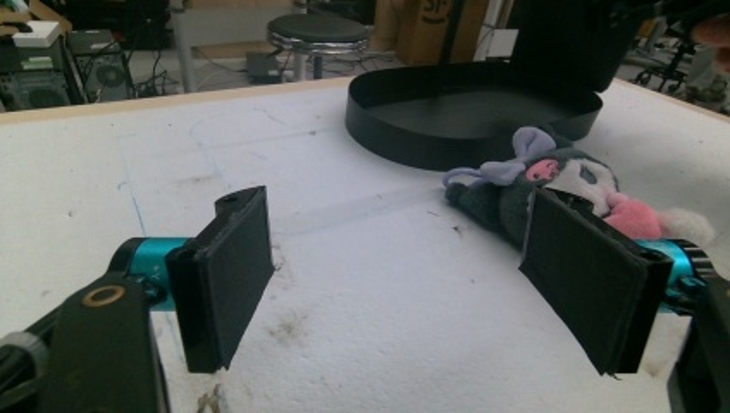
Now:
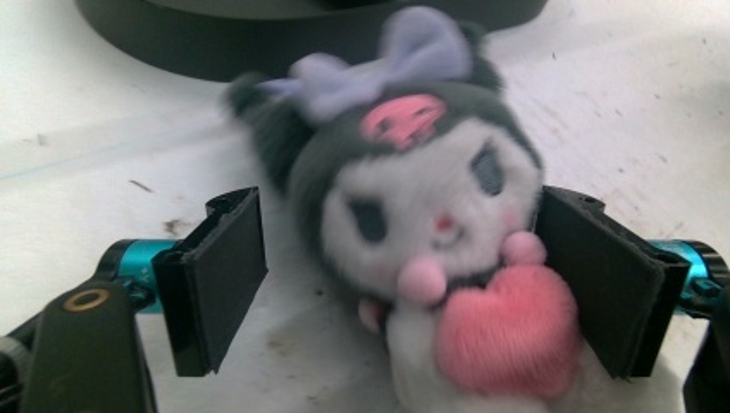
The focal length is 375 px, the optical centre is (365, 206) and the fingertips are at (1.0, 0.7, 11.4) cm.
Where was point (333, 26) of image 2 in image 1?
[495, 146]
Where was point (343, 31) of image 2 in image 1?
[501, 148]
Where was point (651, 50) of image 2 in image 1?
[668, 148]
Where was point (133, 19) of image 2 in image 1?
[388, 139]
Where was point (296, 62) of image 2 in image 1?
[482, 164]
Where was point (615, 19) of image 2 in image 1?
[637, 134]
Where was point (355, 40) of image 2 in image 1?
[505, 152]
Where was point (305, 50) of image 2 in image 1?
[485, 158]
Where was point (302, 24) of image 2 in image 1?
[481, 145]
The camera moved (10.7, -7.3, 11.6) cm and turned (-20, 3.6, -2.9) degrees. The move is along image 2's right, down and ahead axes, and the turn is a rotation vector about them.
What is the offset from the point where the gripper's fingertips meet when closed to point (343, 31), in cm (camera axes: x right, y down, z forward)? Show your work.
In image 1: (501, 148)
Lens distortion: small
Without the rotation = (501, 148) rotated by (20, -3.6, 2.9) degrees = (496, 11)
Disparity in x = 496 - 343 = 153 px
Pixels from centre = 496 - 365 = 131 px
Depth = (focal length · move right - pixels from centre · move ahead) / disparity = (375 · 10.7 - 131 · 11.6) / 153 = (4012.5 - 1519.6) / 153 = 2492.9 / 153 = 16.3 cm
Right of the camera = (x - centre x) · depth / focal length = (343 - 365) · 16.3 / 375 = -1.0 cm
Down from the camera = (y - centre y) · depth / focal length = (31 - 206) · 16.3 / 375 = -7.6 cm
From the fingertips = (right, down, depth) - fingertips = (-1.0, -7.6, 16.3) - (1.0, 0.7, 11.4) = (-2.0, -8.3, 4.9) cm
Would the fingertips close on that exact spot? no
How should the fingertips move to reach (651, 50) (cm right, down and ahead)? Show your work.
In image 1: (668, 148)
Lens distortion: small
Without the rotation = (668, 148) rotated by (20, -3.6, 2.9) degrees = (668, 24)
Disparity in y = 24 - 50 = -26 px
Pixels from centre = 24 - 206 = -182 px
Depth = (focal length · move down - pixels from centre · move ahead) / disparity = (375 · (-7.3) - (-182) · 11.6) / (-26) = (-2737.5 - (-2111.2)) / (-26) = -626.3 / (-26) = 24.1 cm
Right of the camera ≈ 18.6 cm
Down from the camera ≈ -10.2 cm
From the fingertips = (right, down, depth) - fingertips = (18.6, -10.2, 24.1) - (1.0, 0.7, 11.4) = (17.6, -10.9, 12.7) cm
Would the fingertips close on that exact spot? no
